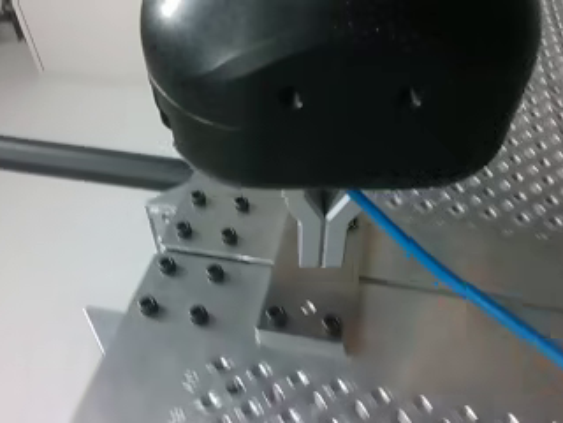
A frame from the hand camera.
From the camera, how far is the point at (488,404) in centimetres? Return JSON.
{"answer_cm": 25.3}

At what distance from the camera does the point at (60,341) appear in centimetres? Return JSON.
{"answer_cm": 110.5}

The point at (14,214) farther than the point at (396,374) by in centimetres? Return JSON.
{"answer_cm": 110.4}

Find the distance between the point at (424,400) and the point at (398,337). In centimetres, please. Return JSON.
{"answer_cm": 3.6}

how far apart the point at (396,374) and the point at (14,214)
In centimetres, please. Return JSON.
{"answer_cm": 132.9}

